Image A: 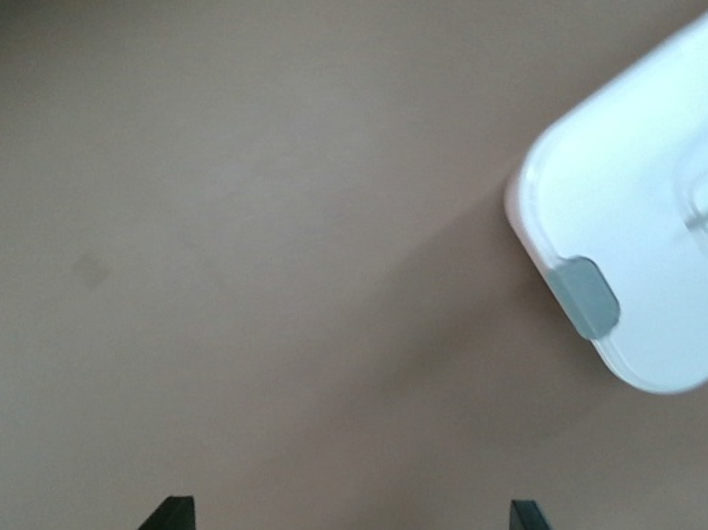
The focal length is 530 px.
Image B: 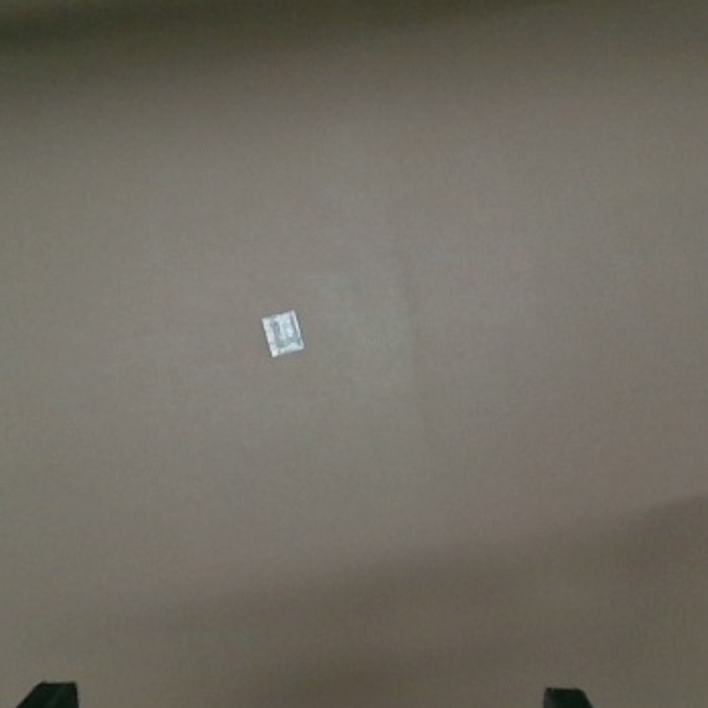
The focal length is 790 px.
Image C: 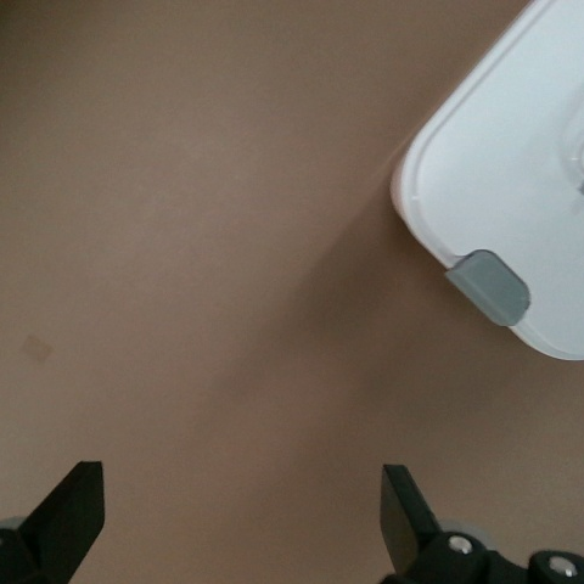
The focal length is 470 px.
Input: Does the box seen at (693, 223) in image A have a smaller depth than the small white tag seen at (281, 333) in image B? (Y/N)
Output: Y
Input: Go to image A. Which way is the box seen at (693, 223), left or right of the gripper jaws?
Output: right
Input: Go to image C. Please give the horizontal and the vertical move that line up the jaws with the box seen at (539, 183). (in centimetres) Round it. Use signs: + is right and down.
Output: [20, -13]
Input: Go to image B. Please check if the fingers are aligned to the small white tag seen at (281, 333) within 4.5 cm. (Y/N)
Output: N
